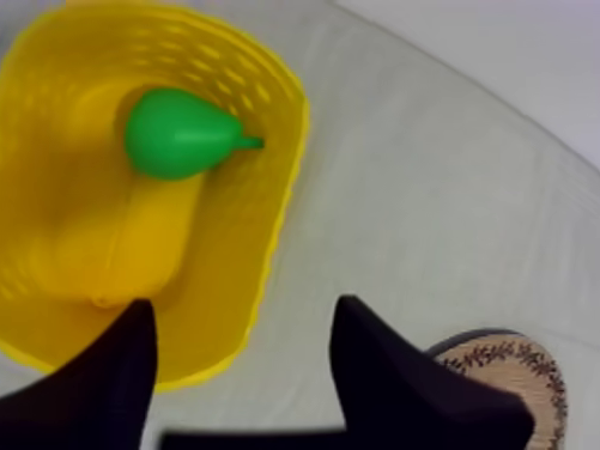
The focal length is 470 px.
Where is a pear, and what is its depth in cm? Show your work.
Pixel: (176, 131)
Edge pixels: (126, 152), (224, 111)
Size in the image = √((224 − 126)² + (152 − 111)²) = 106 px
Physical size ≈ 7.3 cm
Depth = focal length × physical size ÷ size in the image = 470 × 7.3 ÷ 106 = 32.4 cm
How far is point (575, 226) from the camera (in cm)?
43.2
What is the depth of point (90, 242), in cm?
34.8
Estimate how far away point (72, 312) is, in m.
0.328
